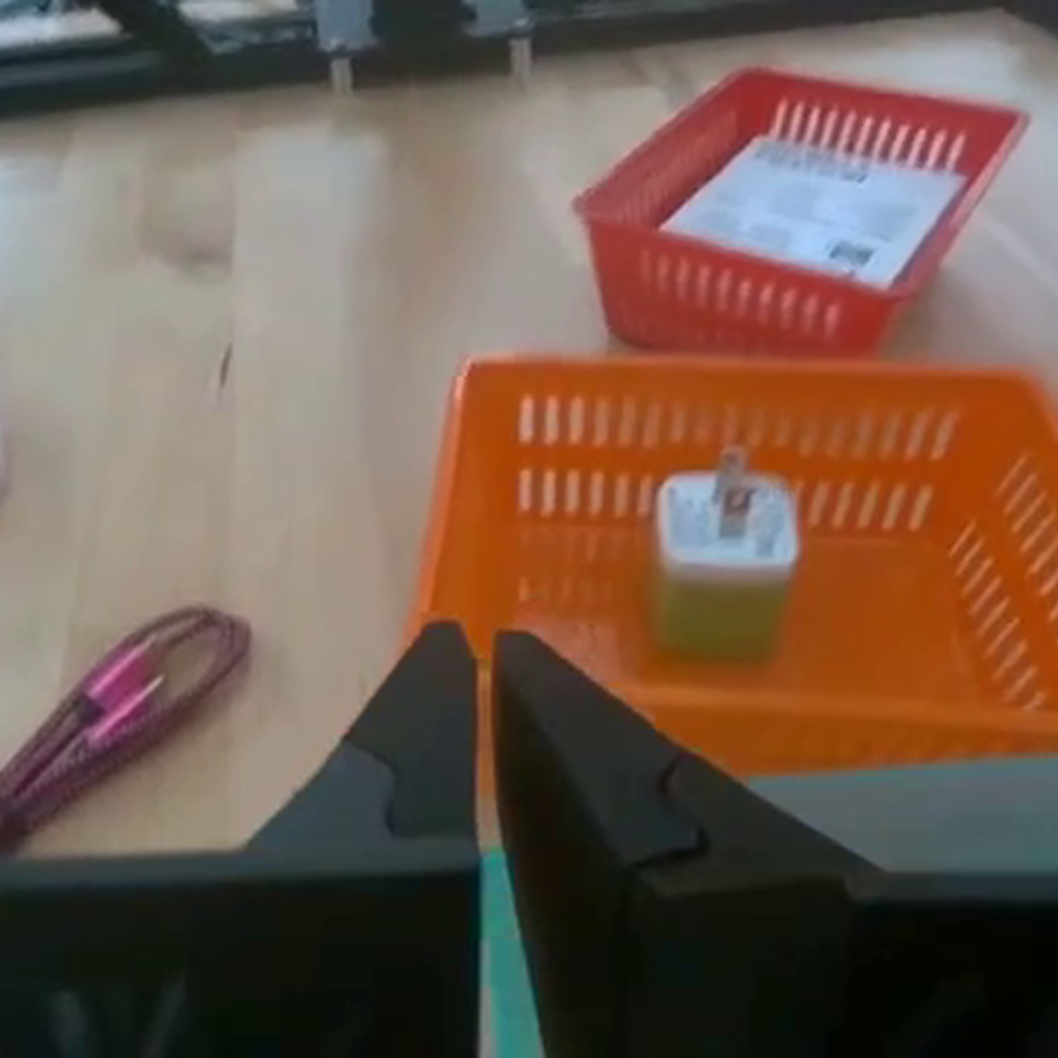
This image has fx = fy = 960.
| the plug grip opening | 3.3 centimeters. |
| the plug depth (from camera) | 23.6 centimeters. |
| true distance the plug at (730, 568) to the orange basket at (950, 630) | 7.6 centimeters. |
